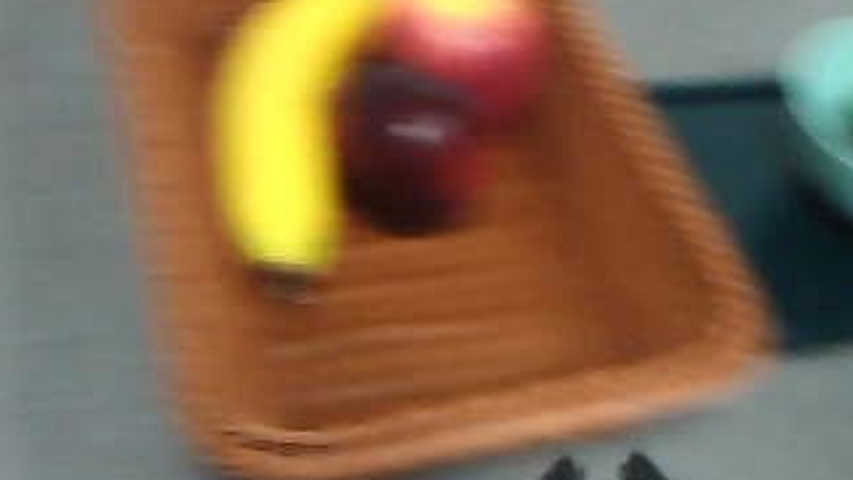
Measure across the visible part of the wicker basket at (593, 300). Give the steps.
Actual size ≈ 19.9 cm
Opposite edges: (140, 222), (660, 118)
Size in the image = √((660 − 140)² + (222 − 118)²) = 530 px
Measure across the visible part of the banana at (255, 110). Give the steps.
Actual size ≈ 4.9 cm
Opposite edges: (212, 101), (332, 127)
Size in the image = √((332 − 212)² + (127 − 101)²) = 123 px
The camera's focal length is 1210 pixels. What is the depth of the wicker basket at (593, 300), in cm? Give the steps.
Depth = focal length × actual size / size in the image = 1210 × 19.9 / 530 = 45.4 cm
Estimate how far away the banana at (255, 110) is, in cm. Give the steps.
Depth = focal length × actual size / size in the image = 1210 × 4.9 / 123 = 48.2 cm
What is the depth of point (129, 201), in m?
0.497
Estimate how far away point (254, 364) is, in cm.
42.0
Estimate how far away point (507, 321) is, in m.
0.468
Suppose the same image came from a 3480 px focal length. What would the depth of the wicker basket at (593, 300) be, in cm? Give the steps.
Depth = focal length × actual size / size in the image = 3480 × 19.9 / 530 = 130.7 cm
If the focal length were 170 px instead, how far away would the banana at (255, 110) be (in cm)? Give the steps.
Depth = focal length × actual size / size in the image = 170 × 4.9 / 123 = 6.8 cm
